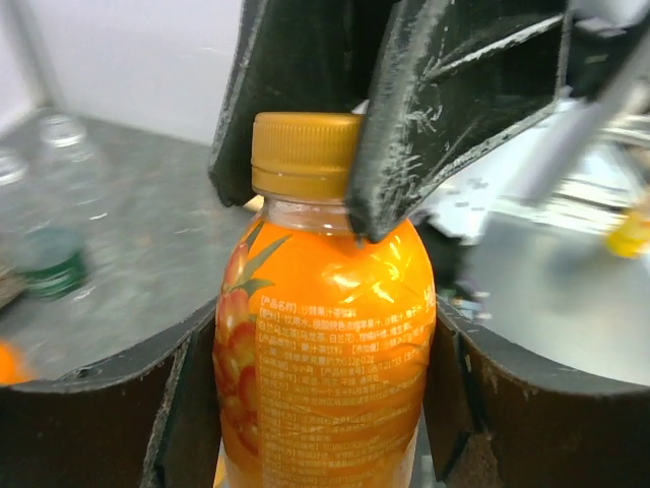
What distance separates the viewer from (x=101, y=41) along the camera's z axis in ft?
2.333

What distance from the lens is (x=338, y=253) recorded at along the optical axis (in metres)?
0.093

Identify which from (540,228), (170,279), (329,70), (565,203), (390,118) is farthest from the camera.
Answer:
(565,203)

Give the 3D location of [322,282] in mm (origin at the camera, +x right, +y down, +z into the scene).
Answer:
(-2, 8, 90)

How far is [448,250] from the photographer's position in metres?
0.483

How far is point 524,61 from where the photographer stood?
11.0cm

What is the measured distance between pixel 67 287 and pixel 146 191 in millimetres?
255

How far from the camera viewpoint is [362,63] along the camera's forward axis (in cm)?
14.5

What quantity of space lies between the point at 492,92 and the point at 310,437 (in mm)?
104

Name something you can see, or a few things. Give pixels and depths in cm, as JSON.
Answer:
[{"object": "bottle", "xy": [325, 346], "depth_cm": 8.9}]

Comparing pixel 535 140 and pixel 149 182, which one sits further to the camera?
pixel 149 182

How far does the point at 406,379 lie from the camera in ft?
0.226

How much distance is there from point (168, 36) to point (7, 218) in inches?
18.51

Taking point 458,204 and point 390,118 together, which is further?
point 458,204

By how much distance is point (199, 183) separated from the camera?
69.2cm

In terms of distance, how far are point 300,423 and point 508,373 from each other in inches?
1.93

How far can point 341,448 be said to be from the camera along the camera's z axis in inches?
3.80

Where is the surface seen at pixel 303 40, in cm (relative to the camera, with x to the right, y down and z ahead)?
(-0.8, -6.2, 12.0)
